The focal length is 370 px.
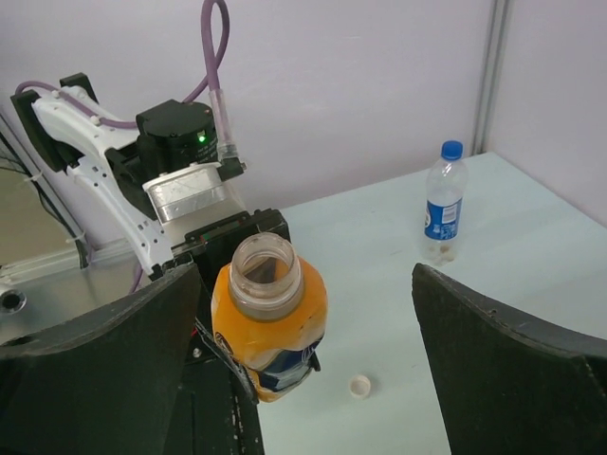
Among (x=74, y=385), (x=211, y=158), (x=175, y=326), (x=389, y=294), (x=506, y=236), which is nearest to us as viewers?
(x=74, y=385)

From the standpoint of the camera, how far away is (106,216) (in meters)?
0.847

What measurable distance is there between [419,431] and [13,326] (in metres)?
0.777

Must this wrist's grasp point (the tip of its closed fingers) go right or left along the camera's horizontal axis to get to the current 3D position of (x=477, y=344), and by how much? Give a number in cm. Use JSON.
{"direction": "right", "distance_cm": 4.3}

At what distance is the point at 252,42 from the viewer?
0.718 metres

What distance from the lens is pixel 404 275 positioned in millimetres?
683

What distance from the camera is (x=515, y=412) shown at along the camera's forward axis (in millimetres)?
75

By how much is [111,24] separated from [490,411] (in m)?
0.781

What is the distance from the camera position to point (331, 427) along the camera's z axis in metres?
0.500

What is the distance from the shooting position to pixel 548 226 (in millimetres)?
724

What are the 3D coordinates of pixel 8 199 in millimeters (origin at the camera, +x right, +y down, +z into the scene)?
(-619, -62, 758)

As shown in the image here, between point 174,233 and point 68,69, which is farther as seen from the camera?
point 68,69

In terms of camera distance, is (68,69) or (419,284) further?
(68,69)

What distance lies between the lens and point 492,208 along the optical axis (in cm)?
79.0

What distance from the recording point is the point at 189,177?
0.222m

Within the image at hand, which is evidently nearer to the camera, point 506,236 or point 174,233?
point 174,233

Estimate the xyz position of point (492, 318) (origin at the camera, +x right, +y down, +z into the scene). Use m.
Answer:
(0.044, 0.021, 0.088)

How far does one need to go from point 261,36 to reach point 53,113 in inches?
16.84

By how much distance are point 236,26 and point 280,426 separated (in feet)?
2.260

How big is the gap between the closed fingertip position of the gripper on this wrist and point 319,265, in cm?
59.0

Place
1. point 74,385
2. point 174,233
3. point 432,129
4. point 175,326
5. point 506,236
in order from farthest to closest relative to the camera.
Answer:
point 432,129, point 506,236, point 174,233, point 175,326, point 74,385

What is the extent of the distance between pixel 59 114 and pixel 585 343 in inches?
20.27

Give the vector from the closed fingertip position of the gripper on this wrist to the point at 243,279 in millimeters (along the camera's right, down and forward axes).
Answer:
(-27, 5, 14)

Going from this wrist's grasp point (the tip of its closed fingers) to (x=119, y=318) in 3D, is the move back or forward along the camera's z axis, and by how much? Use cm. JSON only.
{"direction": "back", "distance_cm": 5.9}

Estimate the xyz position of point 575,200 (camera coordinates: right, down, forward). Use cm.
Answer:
(55.0, -6.0, 75.4)

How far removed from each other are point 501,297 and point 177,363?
0.617m

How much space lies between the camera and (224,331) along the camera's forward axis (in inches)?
7.03
